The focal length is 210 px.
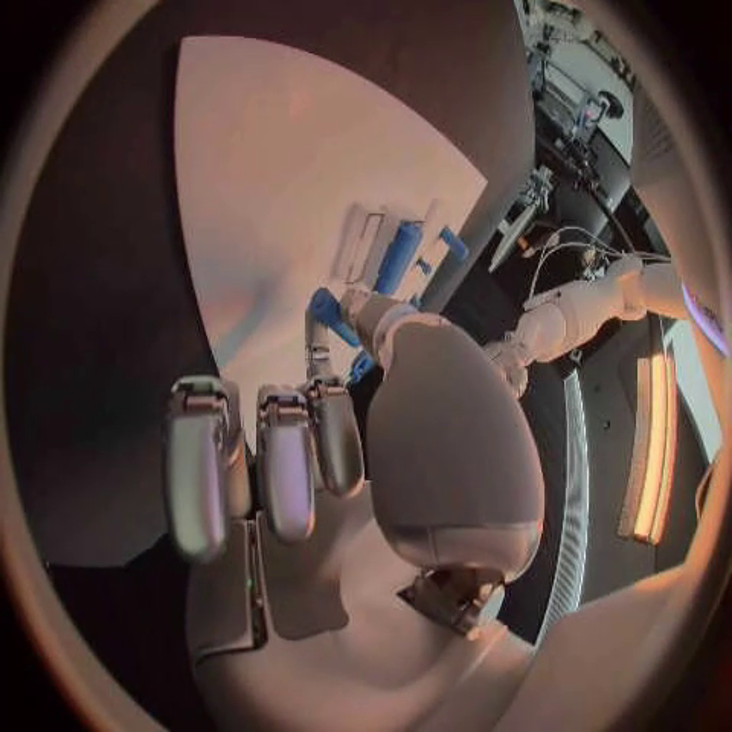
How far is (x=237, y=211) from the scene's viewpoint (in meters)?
0.081

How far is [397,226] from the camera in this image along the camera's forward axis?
156mm

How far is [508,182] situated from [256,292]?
1.771ft

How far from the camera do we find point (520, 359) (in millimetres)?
333

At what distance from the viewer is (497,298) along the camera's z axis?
183.8cm

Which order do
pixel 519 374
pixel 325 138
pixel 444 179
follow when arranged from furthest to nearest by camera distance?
pixel 519 374 → pixel 444 179 → pixel 325 138

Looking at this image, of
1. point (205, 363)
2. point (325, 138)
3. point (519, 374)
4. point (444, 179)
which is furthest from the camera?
point (519, 374)

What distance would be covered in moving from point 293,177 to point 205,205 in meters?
0.047

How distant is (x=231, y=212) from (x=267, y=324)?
0.084 meters

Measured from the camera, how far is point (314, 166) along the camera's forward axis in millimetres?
94

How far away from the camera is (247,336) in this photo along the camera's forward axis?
5.77 inches

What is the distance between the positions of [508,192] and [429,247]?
380 millimetres

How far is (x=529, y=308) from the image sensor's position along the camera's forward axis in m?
0.346

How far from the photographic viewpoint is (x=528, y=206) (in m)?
1.051

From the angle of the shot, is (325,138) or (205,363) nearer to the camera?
(325,138)

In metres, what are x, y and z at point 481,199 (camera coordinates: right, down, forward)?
(0.217, -0.240, 0.291)

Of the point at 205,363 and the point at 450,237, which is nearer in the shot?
the point at 205,363

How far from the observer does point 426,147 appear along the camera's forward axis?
133 mm

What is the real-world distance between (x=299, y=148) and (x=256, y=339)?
0.118 m

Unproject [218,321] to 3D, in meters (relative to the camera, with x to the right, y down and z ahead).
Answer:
(-0.093, -0.023, 0.115)

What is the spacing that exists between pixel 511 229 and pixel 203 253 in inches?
70.06

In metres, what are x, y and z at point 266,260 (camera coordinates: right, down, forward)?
(-0.060, -0.052, 0.115)
